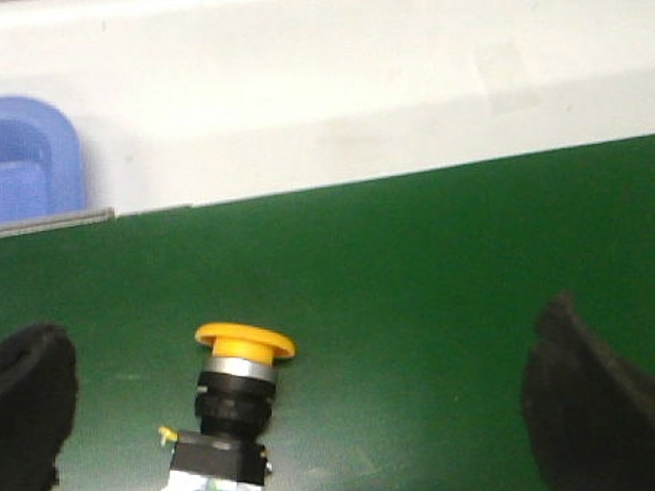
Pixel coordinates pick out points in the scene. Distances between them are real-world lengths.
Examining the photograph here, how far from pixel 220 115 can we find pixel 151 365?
0.548 feet

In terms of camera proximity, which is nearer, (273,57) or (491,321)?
(491,321)

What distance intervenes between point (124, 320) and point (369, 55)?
0.226 m

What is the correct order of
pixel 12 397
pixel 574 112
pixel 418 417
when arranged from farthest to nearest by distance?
pixel 574 112 > pixel 418 417 > pixel 12 397

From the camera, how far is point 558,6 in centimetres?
44.8

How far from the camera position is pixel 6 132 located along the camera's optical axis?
35.6 centimetres

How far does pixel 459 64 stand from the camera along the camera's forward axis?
42.7 cm

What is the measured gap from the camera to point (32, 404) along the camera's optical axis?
9.4 centimetres

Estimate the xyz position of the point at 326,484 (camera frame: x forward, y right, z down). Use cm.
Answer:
(27.3, -0.1, 8.9)

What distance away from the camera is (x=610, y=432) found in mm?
89

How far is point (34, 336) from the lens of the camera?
9.8 centimetres

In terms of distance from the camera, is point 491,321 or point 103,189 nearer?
point 491,321

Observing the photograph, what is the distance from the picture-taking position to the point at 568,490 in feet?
0.325

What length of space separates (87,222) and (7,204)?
94mm

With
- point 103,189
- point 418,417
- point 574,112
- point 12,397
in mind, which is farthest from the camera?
point 574,112

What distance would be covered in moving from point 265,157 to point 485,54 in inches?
6.01

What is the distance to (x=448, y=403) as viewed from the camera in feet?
0.943

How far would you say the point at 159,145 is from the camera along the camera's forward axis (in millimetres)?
386

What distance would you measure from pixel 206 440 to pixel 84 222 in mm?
106

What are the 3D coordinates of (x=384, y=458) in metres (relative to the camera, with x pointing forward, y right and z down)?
(0.278, 0.021, 0.081)

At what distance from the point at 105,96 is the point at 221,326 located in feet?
0.615

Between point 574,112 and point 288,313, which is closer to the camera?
point 288,313

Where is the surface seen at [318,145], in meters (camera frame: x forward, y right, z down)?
(0.395, -0.005, -0.056)
